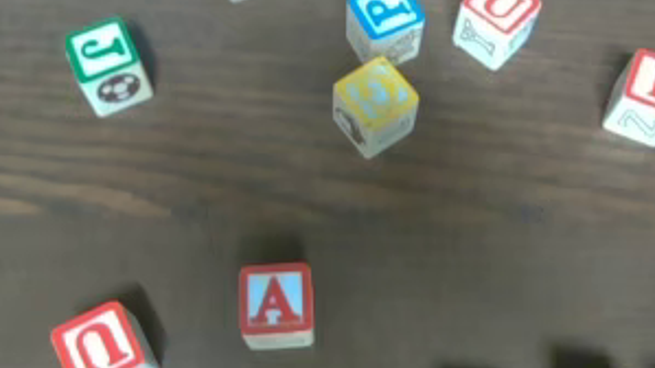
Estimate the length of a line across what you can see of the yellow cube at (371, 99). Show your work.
Actual size ≈ 3.8 cm
Edges: (354, 73), (397, 139)
Size in pixels = √((397 − 354)² + (139 − 73)²) = 79 px
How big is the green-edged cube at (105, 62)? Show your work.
Actual size ≈ 4.0 cm
Edges: (91, 27), (124, 108)
Size in pixels = √((124 − 91)² + (108 − 27)²) = 87 px
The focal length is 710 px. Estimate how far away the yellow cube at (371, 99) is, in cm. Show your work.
Distance = focal length × actual size ÷ size in pixels = 710 × 3.8 ÷ 79 = 34.2 cm
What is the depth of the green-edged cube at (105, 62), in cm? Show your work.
Distance = focal length × actual size ÷ size in pixels = 710 × 4.0 ÷ 87 = 32.6 cm
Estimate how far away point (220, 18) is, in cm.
37.8
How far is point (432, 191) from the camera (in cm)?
34.8
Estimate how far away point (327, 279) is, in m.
0.331
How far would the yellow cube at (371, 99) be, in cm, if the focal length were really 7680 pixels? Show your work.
Distance = focal length × actual size ÷ size in pixels = 7680 × 3.8 ÷ 79 = 369.4 cm
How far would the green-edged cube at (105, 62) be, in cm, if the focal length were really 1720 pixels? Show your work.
Distance = focal length × actual size ÷ size in pixels = 1720 × 4.0 ÷ 87 = 79.1 cm
